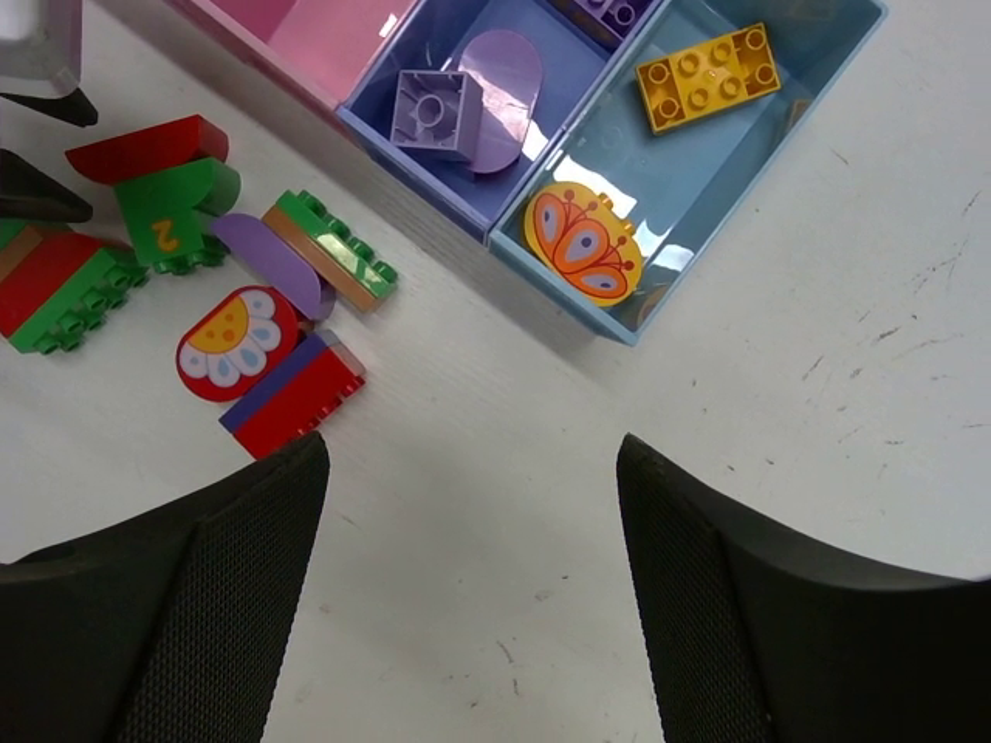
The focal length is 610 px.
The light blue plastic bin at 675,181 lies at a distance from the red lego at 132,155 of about 26 cm.
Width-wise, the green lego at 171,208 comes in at 5 cm.
